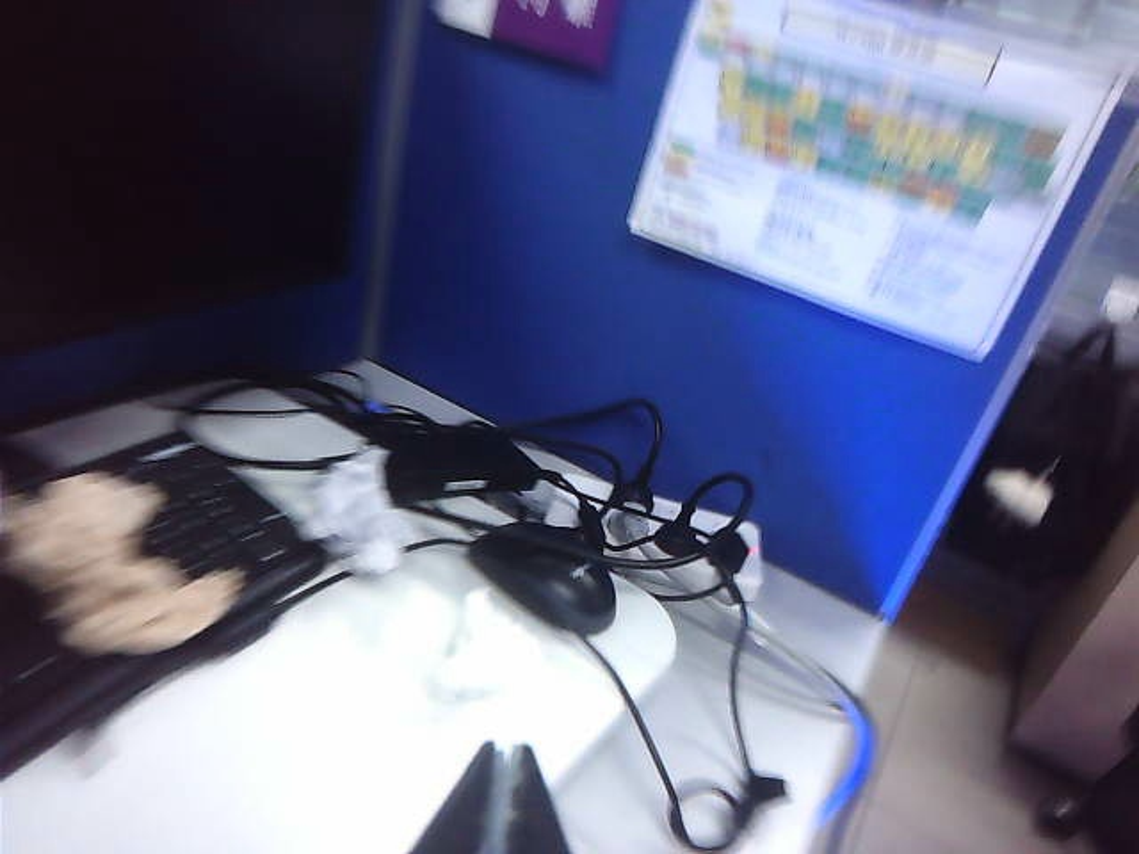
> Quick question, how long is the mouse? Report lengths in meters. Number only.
0.100
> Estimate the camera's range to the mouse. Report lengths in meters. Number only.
0.511
